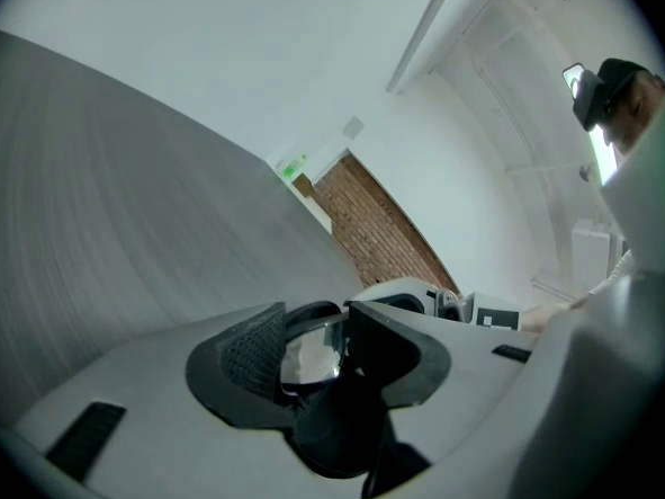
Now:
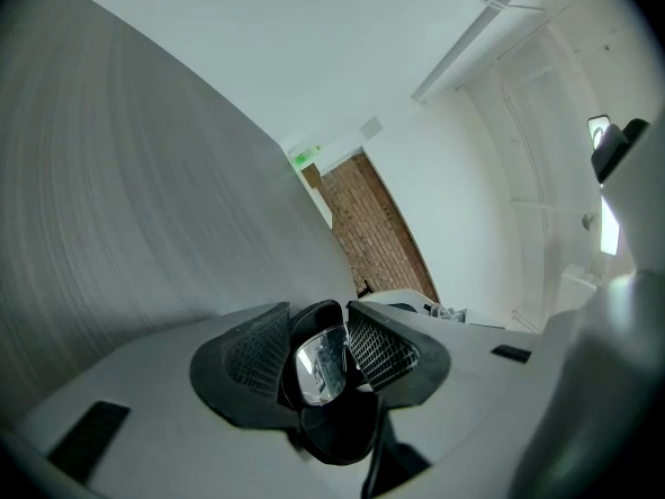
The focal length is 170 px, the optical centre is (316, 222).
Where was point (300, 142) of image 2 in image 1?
[286, 155]
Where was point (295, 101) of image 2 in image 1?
[271, 117]
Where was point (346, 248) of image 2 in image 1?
[351, 251]
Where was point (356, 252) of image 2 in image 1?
[362, 254]
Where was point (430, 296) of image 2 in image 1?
[442, 283]
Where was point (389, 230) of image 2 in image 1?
[391, 225]
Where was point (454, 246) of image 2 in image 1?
[458, 227]
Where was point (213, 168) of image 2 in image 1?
[192, 191]
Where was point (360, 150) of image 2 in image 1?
[347, 152]
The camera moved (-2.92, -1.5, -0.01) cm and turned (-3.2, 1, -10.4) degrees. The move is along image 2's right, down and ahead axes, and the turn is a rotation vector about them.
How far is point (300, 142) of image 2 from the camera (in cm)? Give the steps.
Match in image 1: (286, 155)
Lens distortion: small
Corrected for the turn = (286, 155) rotated by (3.2, -1, 10.4) degrees = (296, 139)
Shift in x = 296 - 300 = -4 px, too small to triangulate
Depth by eye ≈ 116.3 cm
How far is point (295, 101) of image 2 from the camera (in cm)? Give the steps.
Match in image 1: (271, 117)
Lens distortion: too large to triangulate
Depth by eye ≈ 66.6 cm
